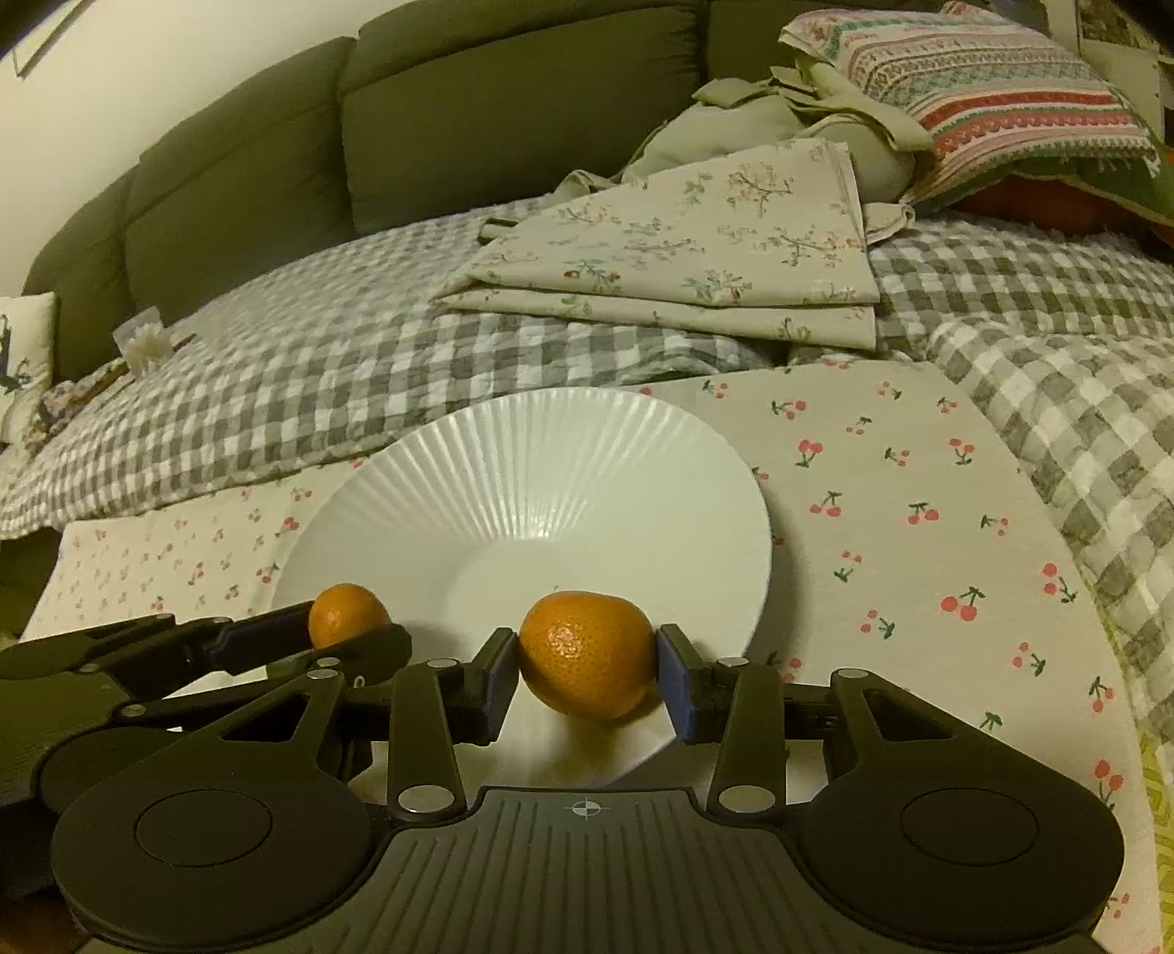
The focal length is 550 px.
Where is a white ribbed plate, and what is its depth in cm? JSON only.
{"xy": [529, 456], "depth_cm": 27.3}
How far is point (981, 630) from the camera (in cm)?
15.8
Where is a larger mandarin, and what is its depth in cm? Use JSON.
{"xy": [588, 654], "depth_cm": 12.4}
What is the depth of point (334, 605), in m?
0.180
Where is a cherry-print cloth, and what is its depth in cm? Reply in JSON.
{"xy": [918, 529], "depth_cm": 19.6}
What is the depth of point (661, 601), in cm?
20.3
